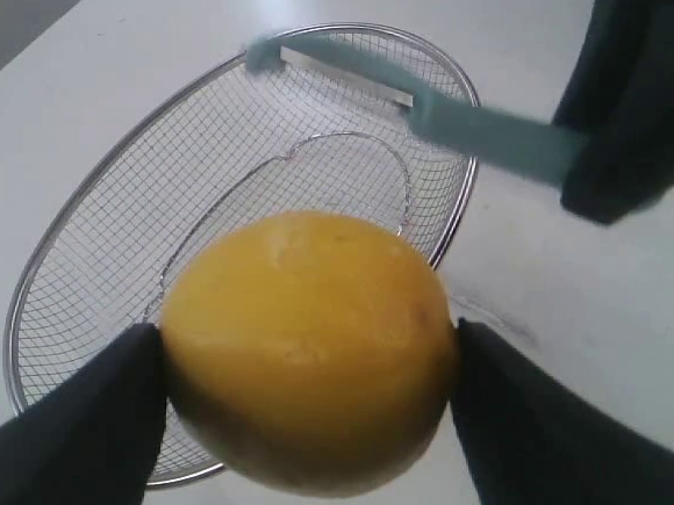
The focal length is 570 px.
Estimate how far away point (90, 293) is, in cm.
36.8
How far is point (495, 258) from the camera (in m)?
0.345
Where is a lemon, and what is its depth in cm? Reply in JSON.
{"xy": [308, 347], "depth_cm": 9.4}
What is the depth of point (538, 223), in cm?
35.1
